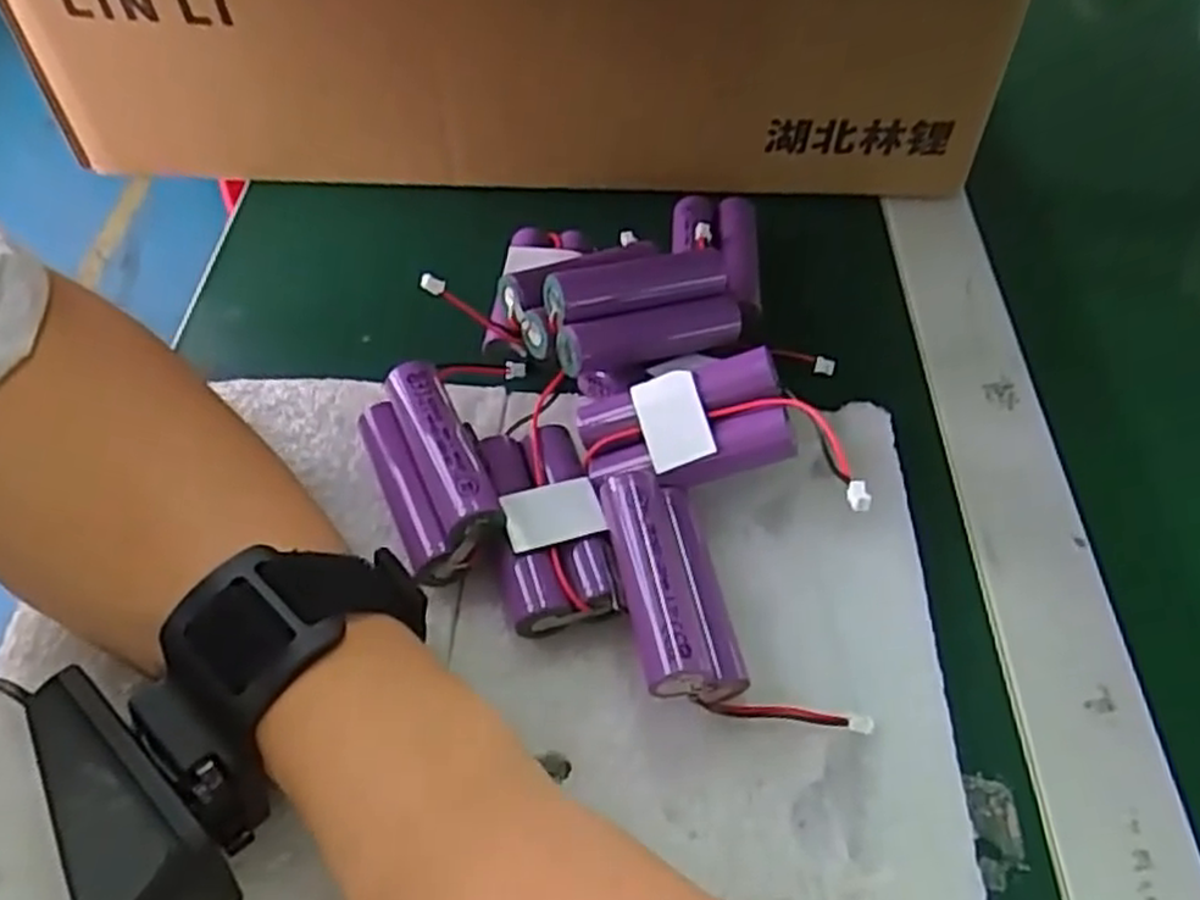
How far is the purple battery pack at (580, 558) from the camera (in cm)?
27.8
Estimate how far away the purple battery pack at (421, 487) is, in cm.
27.9
